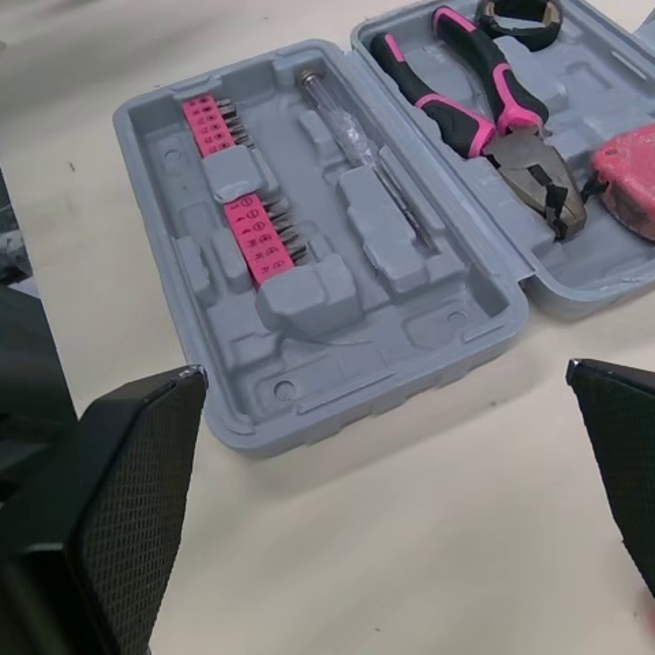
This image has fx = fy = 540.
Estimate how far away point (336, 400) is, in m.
0.174
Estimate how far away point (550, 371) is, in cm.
19.1
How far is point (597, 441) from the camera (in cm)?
9.3
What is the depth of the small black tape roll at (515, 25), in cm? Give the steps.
Physical span ≈ 4.1 cm
Edges: (479, 25), (561, 25)
Apparent span = 561 − 479 = 82 px
Depth = focal length × physical span / apparent span = 540 × 4.1 / 82 = 27.0 cm
